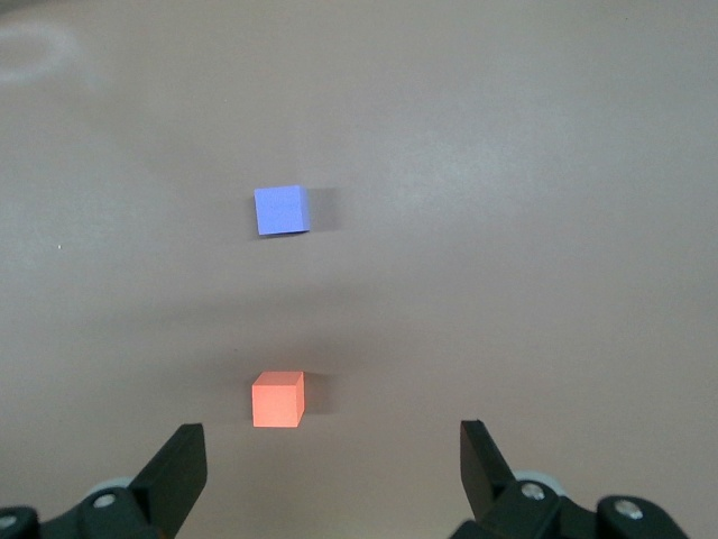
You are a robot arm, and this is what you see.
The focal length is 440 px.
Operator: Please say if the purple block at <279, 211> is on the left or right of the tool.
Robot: Left.
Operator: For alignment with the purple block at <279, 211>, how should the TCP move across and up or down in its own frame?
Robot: Left 0.092m / up 0.090m.
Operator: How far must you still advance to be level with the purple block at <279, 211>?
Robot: 0.414m.
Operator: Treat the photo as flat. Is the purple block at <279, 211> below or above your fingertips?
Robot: Above.
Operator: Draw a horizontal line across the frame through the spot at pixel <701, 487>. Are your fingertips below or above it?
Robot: Above.
